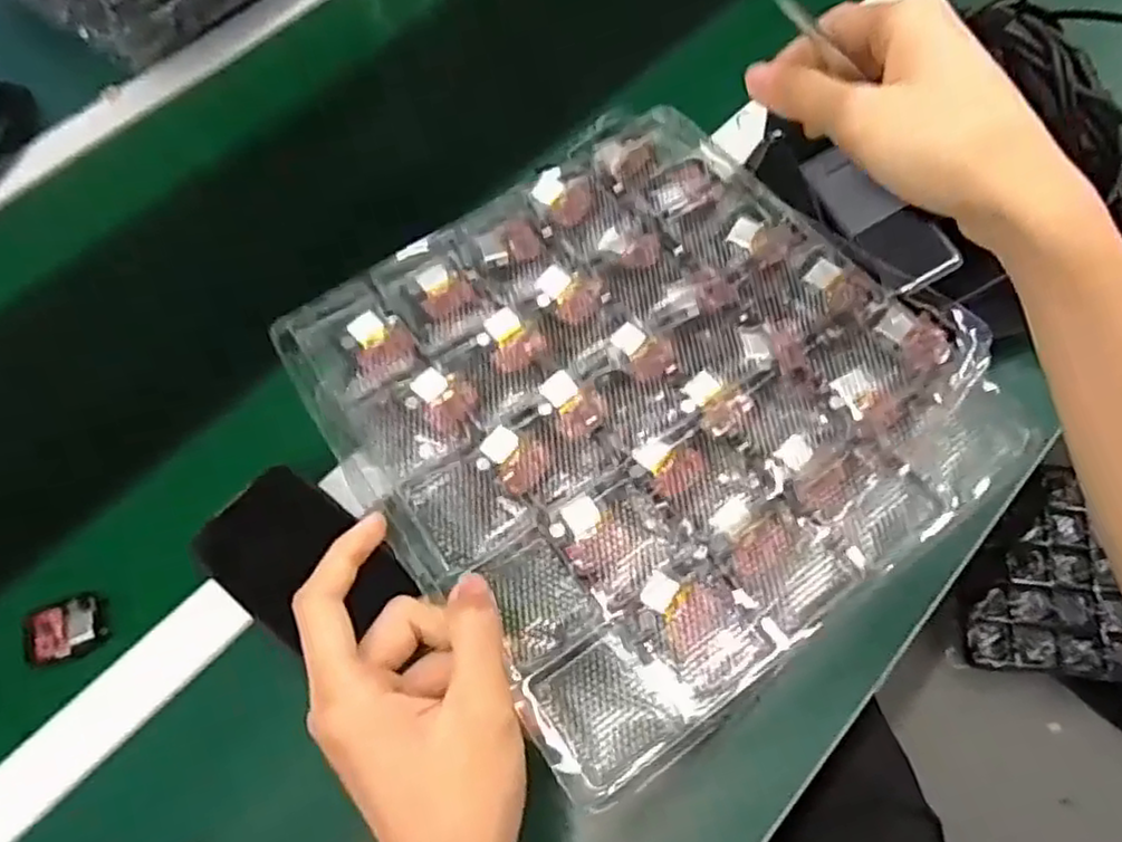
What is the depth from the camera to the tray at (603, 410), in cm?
40.1
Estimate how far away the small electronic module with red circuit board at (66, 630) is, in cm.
45.6
